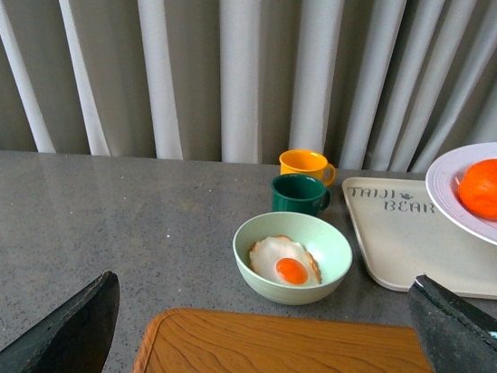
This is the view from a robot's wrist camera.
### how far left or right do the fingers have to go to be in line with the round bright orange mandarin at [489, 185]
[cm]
29.0 centimeters right

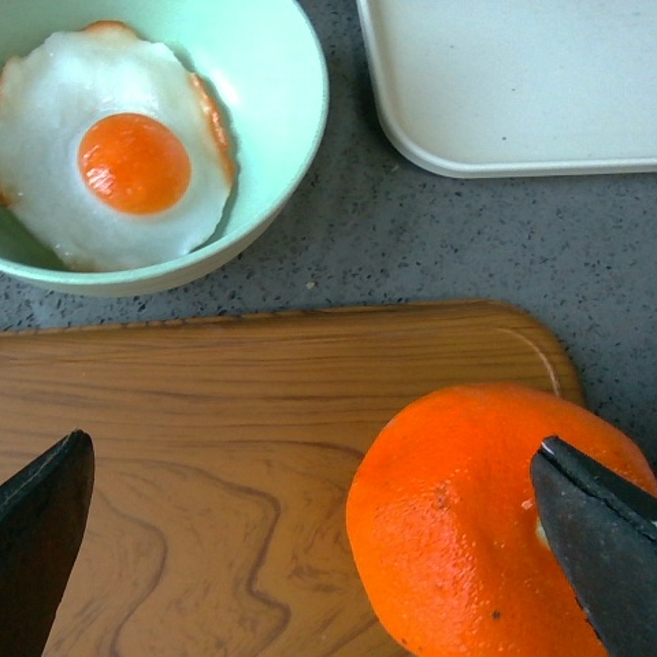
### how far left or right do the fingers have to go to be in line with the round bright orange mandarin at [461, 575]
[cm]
3.3 centimeters right

